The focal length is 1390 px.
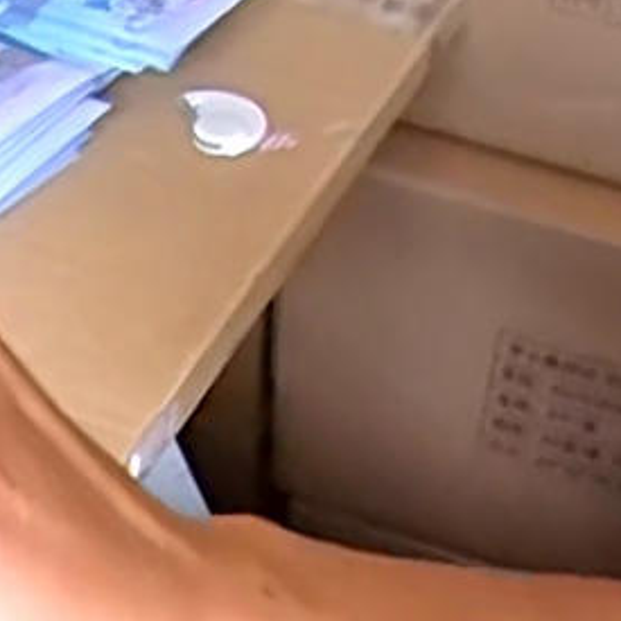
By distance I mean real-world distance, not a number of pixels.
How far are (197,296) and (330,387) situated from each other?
1.231ft

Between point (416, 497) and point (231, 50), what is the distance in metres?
0.40

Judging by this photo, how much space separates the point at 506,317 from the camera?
2.743ft

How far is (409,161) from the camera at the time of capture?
806 millimetres

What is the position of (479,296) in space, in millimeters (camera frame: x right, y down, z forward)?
(102, -8, 832)

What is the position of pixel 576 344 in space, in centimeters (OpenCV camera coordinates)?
(16.0, 2.0, 83.3)

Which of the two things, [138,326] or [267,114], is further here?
[267,114]

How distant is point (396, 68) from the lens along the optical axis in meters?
0.69

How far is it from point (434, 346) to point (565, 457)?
113mm

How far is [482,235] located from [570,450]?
168 mm

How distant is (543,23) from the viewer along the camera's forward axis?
2.494 ft

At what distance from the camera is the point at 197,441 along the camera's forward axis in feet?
3.55

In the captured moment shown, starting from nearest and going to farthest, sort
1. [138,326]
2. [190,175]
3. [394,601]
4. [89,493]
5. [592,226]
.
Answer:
1. [89,493]
2. [394,601]
3. [138,326]
4. [190,175]
5. [592,226]

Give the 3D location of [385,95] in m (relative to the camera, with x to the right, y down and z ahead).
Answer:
(0.036, -0.104, 0.668)

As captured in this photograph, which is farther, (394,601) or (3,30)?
(3,30)

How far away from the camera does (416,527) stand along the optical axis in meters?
1.01

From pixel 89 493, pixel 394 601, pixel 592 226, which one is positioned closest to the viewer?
pixel 89 493

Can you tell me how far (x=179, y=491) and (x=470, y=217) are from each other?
0.23 metres

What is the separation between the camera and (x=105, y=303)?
55.0cm

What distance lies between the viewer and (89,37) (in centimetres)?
64.2

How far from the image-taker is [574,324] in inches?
32.45

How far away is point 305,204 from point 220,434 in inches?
18.87

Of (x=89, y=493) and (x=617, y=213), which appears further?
(x=617, y=213)
